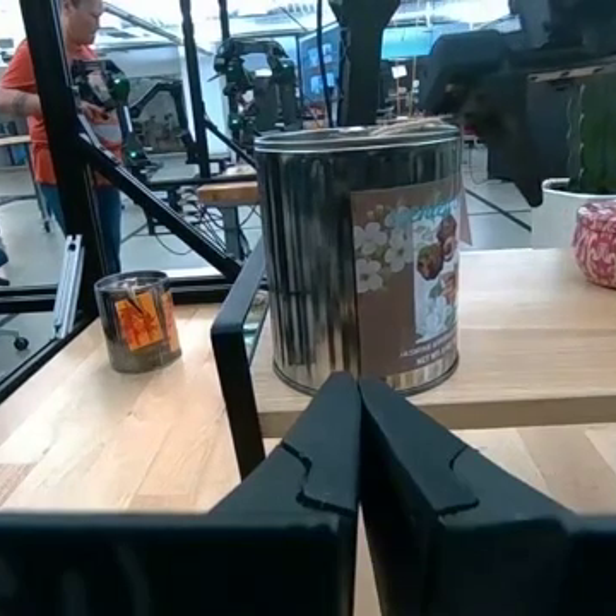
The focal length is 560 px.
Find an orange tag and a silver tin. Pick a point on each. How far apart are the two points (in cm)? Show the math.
Orange tag: at (141, 324), depth ≈ 55.1 cm
Silver tin: at (322, 165), depth ≈ 16.9 cm
Offset in the image plane ≈ 18.0 cm
Depth offset = 55.1 - 16.9 = 38.2 cm
Straight-line distance = √(offset in the image plane² + depth offset²) = √(18.0² + 38.2²) = 42.2 cm
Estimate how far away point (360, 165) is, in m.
0.167
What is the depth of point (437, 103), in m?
0.342
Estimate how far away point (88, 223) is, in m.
0.726
